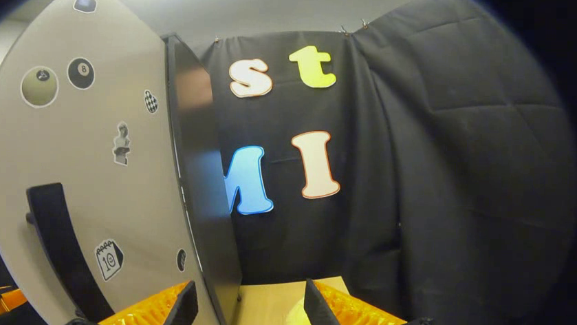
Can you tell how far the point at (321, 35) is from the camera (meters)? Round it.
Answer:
The camera is 0.39 m from the point at (321, 35).
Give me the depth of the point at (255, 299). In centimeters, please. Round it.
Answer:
Looks like 28 cm.
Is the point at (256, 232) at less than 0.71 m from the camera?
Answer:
yes
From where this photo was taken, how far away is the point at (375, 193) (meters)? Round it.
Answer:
0.35 m, roughly.
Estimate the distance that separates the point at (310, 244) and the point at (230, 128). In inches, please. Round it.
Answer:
About 10 in, straight-line.
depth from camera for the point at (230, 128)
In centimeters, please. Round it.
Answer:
The camera is 34 cm from the point at (230, 128).
